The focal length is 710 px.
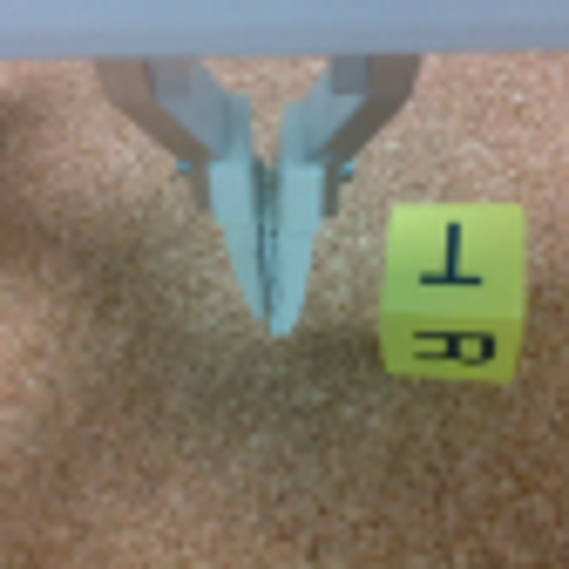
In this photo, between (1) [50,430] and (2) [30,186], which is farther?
(2) [30,186]

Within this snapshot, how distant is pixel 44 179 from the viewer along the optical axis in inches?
10.38

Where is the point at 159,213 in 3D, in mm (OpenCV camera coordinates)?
(-45, -25, 245)

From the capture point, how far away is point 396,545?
6.80 inches

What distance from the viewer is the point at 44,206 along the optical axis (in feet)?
0.840

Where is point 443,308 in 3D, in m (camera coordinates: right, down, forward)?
(0.037, 0.005, 0.172)

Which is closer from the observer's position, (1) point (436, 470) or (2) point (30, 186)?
(1) point (436, 470)

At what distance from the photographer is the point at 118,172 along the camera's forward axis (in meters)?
0.260

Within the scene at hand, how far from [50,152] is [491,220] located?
0.171m

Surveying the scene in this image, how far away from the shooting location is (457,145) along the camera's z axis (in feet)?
0.791

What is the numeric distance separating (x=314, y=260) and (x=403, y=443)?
0.216 feet

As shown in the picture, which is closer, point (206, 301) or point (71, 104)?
point (206, 301)

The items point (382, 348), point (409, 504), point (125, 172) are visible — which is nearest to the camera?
point (409, 504)

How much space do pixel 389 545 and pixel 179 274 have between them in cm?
10.6

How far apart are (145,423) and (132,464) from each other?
12mm

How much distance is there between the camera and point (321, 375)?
0.661 ft

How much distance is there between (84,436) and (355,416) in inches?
3.02

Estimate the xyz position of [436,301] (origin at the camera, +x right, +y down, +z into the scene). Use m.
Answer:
(0.035, 0.004, 0.173)

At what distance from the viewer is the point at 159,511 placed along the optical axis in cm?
18.7

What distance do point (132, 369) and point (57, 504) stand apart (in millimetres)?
42

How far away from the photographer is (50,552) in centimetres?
18.6

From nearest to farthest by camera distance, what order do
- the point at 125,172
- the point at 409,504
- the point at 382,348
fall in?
the point at 409,504
the point at 382,348
the point at 125,172

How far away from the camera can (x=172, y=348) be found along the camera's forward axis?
21.4cm
